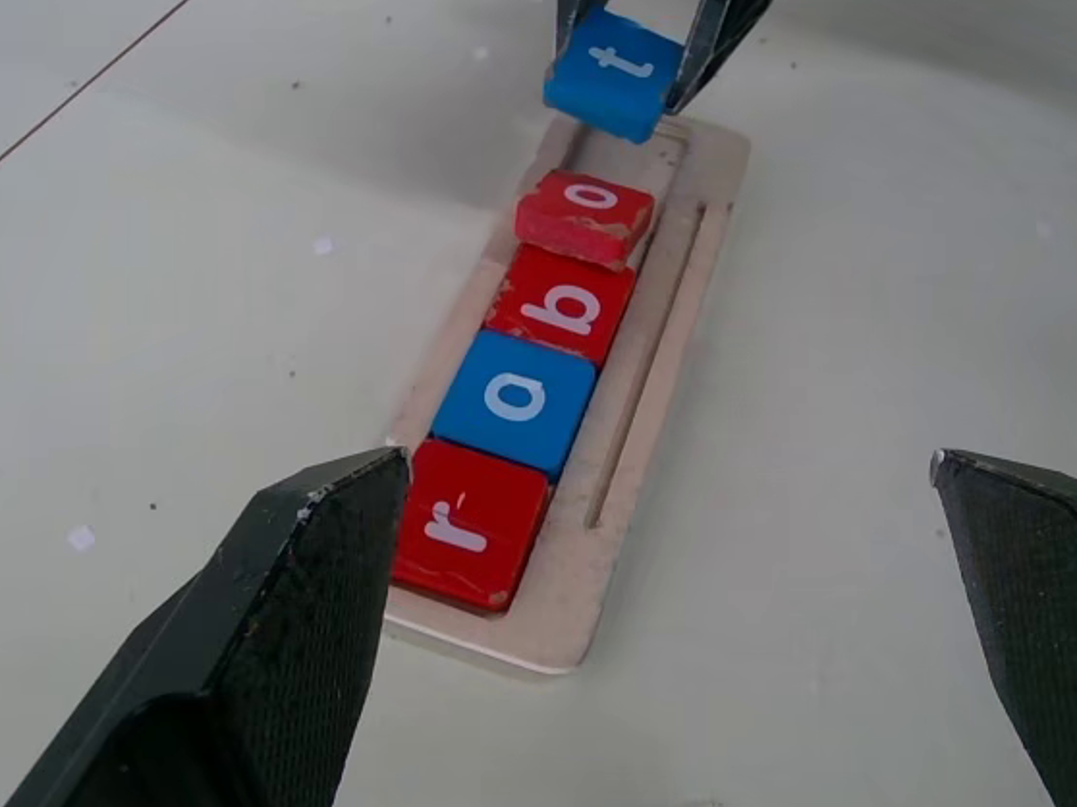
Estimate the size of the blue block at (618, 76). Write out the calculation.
True size ≈ 2.9 cm
Opposite edges: (564, 51), (665, 98)
Size in the image = sqrt((665 - 564)^2 + (98 - 51)^2) = 111 px
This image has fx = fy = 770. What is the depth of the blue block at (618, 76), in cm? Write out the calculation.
Distance from the camera = focal length * true size / size in the image = 770 * 2.9 / 111 = 20.1 cm
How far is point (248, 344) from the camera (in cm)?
19.8
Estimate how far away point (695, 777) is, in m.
0.15
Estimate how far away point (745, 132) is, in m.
0.24
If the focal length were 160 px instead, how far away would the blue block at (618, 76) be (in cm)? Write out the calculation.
Distance from the camera = focal length * true size / size in the image = 160 * 2.9 / 111 = 4.2 cm
